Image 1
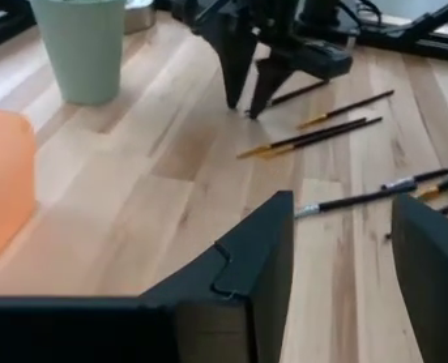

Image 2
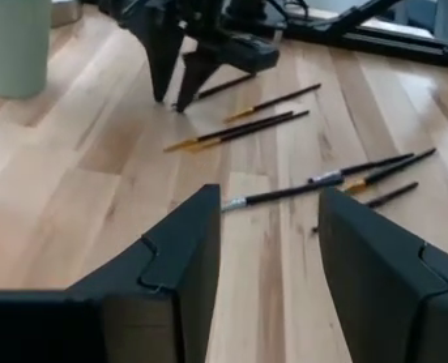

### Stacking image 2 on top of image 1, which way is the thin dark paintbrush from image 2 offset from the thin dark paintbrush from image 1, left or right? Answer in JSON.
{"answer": "left"}

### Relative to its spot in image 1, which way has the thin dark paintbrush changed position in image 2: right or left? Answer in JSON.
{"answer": "left"}

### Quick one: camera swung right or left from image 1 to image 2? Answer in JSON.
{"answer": "right"}

